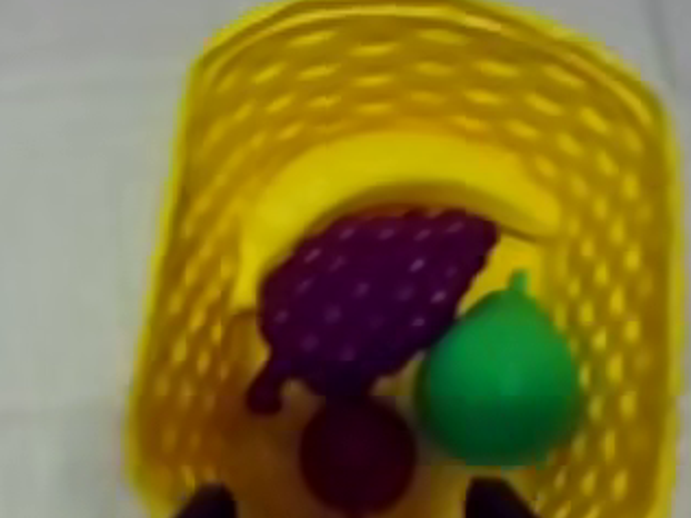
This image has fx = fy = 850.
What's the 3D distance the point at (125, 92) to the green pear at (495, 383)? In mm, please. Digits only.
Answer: 231
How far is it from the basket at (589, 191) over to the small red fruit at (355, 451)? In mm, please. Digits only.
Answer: 147
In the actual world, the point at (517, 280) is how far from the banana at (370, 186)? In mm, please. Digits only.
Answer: 73
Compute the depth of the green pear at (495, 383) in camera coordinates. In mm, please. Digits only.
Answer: 310
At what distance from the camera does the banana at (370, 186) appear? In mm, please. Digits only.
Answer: 357
